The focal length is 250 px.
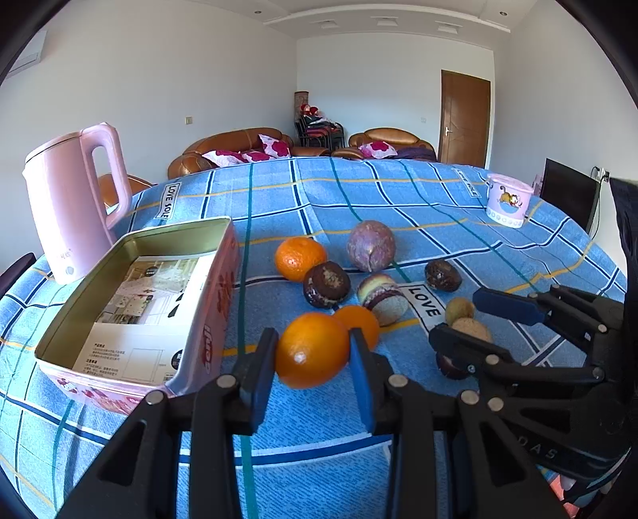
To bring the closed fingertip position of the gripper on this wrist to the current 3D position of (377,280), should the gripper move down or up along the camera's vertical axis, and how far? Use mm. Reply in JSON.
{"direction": "up", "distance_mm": 29}

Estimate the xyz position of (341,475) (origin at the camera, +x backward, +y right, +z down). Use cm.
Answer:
(-9.1, 1.5, 10.2)

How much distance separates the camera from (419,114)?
10.410ft

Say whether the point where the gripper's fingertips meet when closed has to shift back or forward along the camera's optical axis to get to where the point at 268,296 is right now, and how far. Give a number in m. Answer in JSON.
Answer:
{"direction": "forward", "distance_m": 0.079}

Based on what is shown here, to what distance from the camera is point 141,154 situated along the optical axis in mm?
1726

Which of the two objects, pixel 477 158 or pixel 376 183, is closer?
pixel 376 183

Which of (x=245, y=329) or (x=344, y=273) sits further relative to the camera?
(x=344, y=273)

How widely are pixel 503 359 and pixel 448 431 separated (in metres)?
0.05

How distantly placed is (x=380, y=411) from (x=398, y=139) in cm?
398.8

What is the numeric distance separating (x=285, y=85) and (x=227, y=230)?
444.4 centimetres

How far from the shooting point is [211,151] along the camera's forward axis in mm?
2178

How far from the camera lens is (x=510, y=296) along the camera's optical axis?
0.12 meters

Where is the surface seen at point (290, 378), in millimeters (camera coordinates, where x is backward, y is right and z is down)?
(-103, -10, 48)

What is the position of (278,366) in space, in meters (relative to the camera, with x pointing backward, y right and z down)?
(-0.104, -0.015, 0.042)

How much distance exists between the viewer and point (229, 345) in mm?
168

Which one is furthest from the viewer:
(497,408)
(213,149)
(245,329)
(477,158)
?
(477,158)

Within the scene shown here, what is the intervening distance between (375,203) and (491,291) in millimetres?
279

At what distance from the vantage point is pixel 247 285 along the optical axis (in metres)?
0.22

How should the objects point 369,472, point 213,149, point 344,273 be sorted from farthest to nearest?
point 213,149 > point 344,273 > point 369,472

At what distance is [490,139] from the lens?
9.429ft

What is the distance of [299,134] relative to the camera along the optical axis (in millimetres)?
3654

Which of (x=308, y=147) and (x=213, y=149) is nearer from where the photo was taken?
(x=213, y=149)

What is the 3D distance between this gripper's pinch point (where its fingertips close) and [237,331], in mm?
75

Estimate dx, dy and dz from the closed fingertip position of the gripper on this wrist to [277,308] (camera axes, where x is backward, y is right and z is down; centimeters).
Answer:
(-6.6, -2.8, -0.6)

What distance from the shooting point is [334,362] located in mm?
103

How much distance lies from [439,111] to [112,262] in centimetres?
455.0

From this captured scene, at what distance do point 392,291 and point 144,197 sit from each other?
1.530 feet
